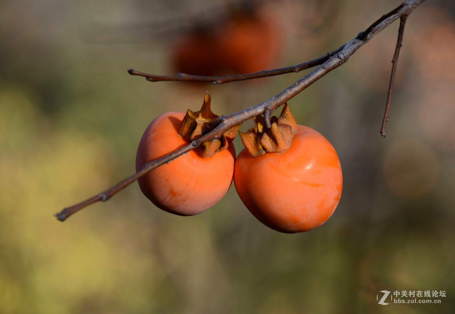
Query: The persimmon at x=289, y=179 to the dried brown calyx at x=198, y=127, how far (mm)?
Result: 54 mm
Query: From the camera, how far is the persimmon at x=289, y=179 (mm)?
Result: 182 mm
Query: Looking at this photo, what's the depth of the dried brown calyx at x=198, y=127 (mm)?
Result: 188 mm
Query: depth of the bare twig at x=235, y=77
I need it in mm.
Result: 201 mm
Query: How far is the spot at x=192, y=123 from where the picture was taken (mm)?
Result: 187 mm
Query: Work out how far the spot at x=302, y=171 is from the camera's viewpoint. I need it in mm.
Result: 183 mm
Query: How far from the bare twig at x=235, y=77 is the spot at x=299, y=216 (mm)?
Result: 83 mm
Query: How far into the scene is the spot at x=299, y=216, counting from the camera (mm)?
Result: 186 mm
